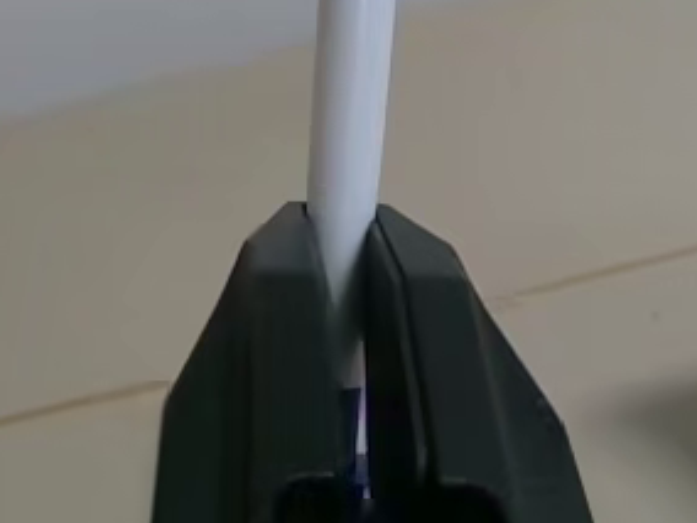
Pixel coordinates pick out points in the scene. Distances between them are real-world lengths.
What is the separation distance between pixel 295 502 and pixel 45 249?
1.934 feet

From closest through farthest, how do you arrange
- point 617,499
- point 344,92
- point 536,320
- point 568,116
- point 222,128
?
1. point 344,92
2. point 617,499
3. point 536,320
4. point 568,116
5. point 222,128

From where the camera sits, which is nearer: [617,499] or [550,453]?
[550,453]

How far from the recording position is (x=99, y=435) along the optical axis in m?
0.424

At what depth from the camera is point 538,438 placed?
90 millimetres

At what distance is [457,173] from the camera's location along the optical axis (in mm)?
557

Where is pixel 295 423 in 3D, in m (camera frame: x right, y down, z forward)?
(-0.005, 0.014, 0.085)

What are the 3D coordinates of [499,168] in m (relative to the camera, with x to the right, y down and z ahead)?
(0.082, -0.052, 0.545)

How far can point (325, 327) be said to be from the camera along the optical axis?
97mm

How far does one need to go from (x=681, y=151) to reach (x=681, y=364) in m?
0.174

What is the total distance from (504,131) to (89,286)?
0.864ft

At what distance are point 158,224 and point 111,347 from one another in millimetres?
138

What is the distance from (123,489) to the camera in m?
0.387

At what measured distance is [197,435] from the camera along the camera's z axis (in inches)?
3.43

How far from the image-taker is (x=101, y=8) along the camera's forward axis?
33.31 inches

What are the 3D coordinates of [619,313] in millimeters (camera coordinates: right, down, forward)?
(107, 20, 402)

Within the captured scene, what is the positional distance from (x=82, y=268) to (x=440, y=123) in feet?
0.804

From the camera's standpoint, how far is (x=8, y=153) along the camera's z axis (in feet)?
2.822

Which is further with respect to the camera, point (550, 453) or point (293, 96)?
point (293, 96)

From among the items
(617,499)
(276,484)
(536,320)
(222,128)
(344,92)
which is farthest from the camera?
(222,128)

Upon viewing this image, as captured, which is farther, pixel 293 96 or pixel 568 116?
pixel 293 96

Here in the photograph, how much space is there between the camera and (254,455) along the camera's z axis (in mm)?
82

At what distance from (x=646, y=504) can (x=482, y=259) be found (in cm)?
17.0
